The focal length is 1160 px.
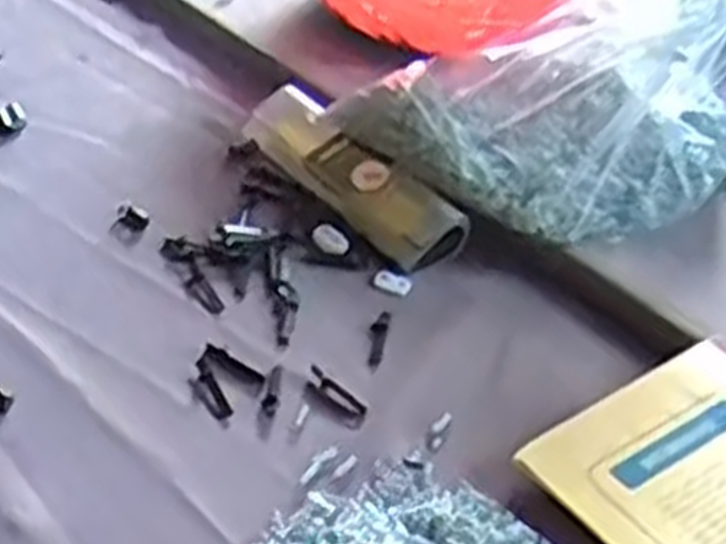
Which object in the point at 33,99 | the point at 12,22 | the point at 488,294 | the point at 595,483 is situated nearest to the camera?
the point at 595,483

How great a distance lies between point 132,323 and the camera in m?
0.583

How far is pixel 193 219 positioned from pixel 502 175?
6.95 inches

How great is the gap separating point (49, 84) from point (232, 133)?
131mm

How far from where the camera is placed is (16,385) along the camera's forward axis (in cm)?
52.7

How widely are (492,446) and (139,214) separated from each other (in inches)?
9.27

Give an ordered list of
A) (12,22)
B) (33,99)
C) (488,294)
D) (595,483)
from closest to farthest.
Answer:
1. (595,483)
2. (488,294)
3. (33,99)
4. (12,22)

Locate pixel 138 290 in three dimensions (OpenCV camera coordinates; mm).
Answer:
(-119, 10, 610)

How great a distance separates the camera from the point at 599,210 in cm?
68.8

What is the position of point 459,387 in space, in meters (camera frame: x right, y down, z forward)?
(0.045, 0.055, 0.584)

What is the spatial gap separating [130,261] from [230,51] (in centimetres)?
23.9

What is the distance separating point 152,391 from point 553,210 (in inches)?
10.20

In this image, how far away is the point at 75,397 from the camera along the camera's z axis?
530 millimetres

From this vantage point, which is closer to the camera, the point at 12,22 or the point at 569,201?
the point at 569,201

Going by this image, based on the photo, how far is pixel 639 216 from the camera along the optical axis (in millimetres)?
703

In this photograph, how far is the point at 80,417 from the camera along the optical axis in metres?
0.521

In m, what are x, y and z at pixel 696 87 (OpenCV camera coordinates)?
(0.201, -0.114, 0.747)

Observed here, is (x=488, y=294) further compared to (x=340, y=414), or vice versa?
(x=488, y=294)

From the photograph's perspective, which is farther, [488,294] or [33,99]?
[33,99]

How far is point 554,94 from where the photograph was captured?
0.726 meters

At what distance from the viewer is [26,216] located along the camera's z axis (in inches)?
25.18

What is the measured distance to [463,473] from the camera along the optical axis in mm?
543

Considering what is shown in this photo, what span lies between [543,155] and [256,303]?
196 millimetres
